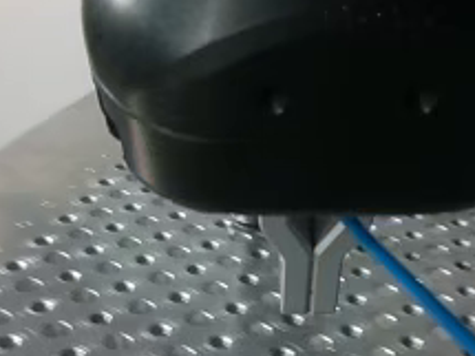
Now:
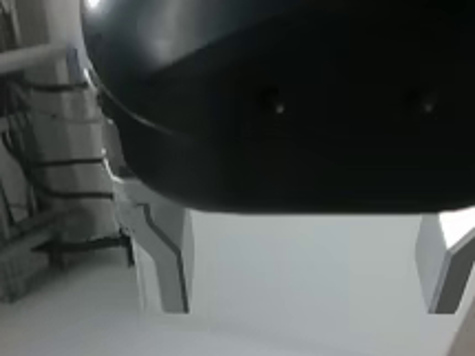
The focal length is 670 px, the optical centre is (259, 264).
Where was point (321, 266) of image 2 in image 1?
hidden
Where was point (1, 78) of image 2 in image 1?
out of view
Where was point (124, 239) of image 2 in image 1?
out of view
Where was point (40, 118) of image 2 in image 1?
out of view
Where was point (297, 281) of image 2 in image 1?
hidden
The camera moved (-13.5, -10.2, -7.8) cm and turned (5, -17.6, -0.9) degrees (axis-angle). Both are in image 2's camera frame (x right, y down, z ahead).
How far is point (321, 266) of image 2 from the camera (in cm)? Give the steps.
Same point in image 1: hidden, so can't triangulate
Depth: about 153.8 cm
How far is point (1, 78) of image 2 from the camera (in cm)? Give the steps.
Same point in image 1: out of view, so can't triangulate
Depth: about 179.7 cm
